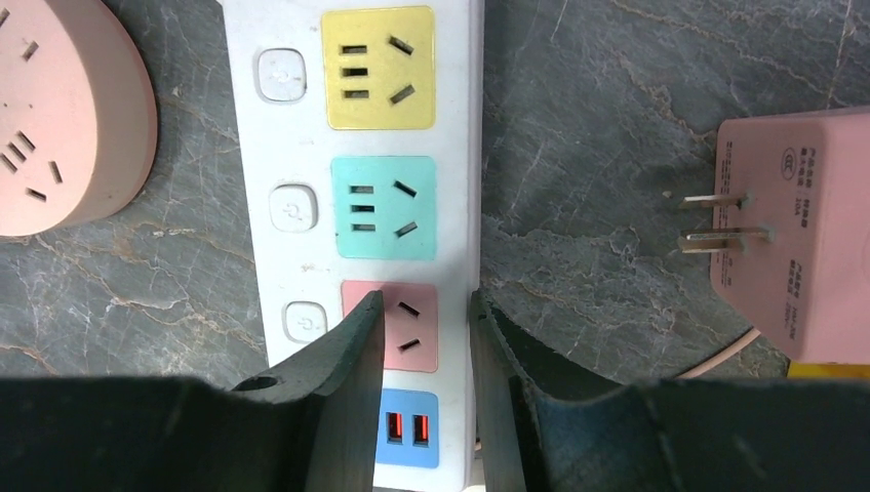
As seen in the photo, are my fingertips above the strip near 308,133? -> Nope.
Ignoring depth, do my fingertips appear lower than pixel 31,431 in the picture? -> Nope.
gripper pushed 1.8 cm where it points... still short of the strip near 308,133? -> Yep.
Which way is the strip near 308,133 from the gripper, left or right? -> Left.
